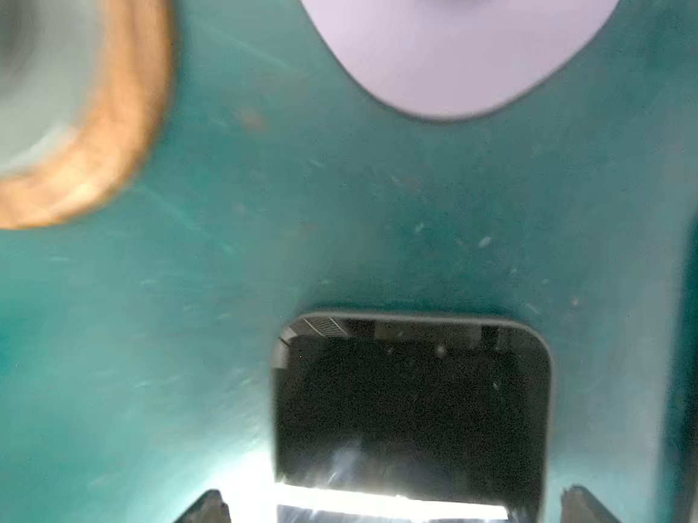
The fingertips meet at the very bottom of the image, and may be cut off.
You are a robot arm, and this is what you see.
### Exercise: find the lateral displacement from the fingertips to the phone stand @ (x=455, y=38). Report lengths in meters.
right 0.019 meters

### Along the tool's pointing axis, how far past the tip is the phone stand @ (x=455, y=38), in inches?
2.2 inches

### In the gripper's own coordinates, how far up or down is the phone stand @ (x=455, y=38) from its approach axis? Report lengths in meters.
up 0.095 meters

